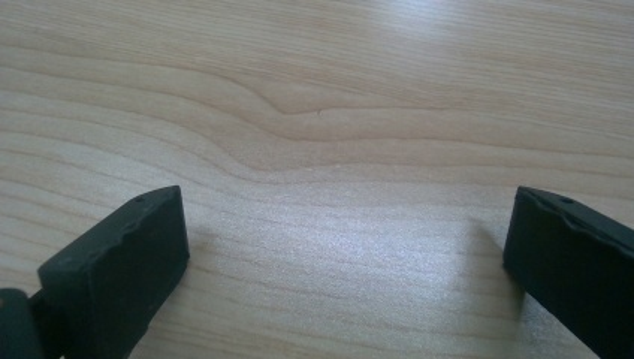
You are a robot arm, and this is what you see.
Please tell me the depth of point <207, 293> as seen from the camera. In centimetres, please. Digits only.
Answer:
9.3
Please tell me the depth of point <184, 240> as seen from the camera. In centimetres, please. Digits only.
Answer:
8.3
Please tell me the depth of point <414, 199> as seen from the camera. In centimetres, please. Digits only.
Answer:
10.5
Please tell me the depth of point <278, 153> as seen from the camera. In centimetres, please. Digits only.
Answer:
11.3
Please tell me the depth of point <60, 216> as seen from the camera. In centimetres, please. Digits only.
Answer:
10.3
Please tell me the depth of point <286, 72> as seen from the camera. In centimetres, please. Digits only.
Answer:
12.9
